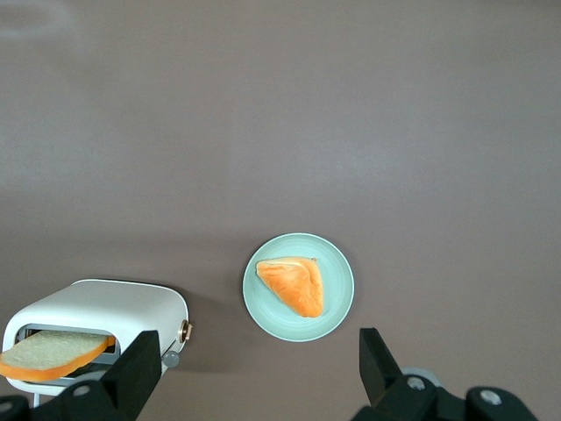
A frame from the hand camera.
**Find the gripper displacement, left-right and up-down in the camera view, that aligns it with the bread at x=53, y=352. (Unit: inches) Format: JSON Count right and down as positive.**
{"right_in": -11.6, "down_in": 6.6}

**Say whether I should move up or down, in my camera's view, to point at the button at x=171, y=360. Format: JSON**
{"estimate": "down"}

**Estimate the distance from the fingertips to the toaster at x=96, y=310. (Unit: inches) Format: JSON**
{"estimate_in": 17.2}

**How far to go forward till I'm level with the button at x=171, y=360 in inches? Format: JSON**
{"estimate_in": 12.3}

**find the forward offset of the bread at x=53, y=352 from the fingertips along the tool axis
(Unit: inches) Format: JSON**
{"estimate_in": 10.4}

**Please say whether the button at x=171, y=360 lies to the right of the robot's hand. Format: JSON**
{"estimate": false}

